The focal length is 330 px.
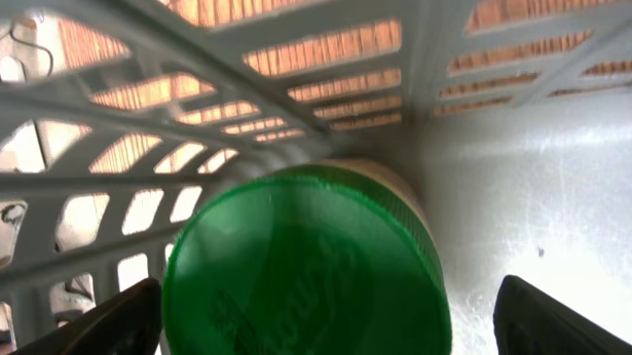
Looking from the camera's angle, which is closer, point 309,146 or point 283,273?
point 283,273

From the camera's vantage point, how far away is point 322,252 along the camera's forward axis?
0.066 metres

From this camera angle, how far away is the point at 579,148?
121mm

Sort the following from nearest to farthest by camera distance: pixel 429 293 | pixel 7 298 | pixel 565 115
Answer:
pixel 429 293, pixel 7 298, pixel 565 115

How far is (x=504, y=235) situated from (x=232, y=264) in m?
0.111

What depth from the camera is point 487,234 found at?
0.434 feet

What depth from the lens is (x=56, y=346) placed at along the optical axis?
6.4 cm

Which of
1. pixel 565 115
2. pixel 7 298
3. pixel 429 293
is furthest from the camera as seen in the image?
pixel 565 115

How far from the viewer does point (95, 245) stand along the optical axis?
0.334 ft

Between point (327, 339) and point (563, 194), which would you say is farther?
point (563, 194)

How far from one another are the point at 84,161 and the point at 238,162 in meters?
0.059

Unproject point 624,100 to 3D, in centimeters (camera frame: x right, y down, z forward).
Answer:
(10.6, -2.7, 11.3)

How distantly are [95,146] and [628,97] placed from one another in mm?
166

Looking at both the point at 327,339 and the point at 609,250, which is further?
the point at 609,250

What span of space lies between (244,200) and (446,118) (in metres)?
0.093

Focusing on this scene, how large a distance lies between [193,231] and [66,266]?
5.4 centimetres

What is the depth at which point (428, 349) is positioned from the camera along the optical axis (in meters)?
0.063

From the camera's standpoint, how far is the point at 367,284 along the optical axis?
0.065 m

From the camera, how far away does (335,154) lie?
0.139 meters

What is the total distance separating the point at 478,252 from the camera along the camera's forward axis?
134 mm

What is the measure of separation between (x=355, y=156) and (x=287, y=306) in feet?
0.264

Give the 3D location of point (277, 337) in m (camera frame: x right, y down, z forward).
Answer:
(-0.008, 0.033, 0.069)

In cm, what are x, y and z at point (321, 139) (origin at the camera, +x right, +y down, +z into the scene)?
(0.2, -1.6, 13.8)
